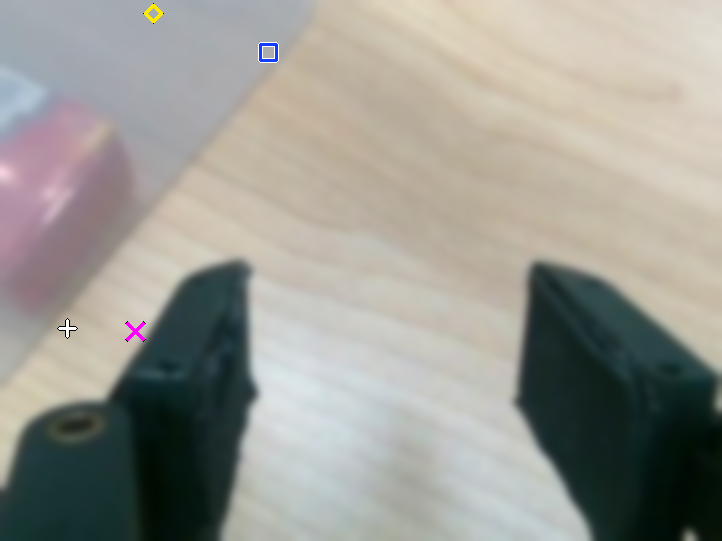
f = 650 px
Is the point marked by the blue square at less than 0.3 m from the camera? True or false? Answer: True.
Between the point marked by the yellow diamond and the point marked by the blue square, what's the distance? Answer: 0.036 m.
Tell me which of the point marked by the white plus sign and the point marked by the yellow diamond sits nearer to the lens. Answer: The point marked by the white plus sign.
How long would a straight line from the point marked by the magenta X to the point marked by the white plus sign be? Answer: 0.015 m.
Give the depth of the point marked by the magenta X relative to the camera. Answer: 0.148 m.
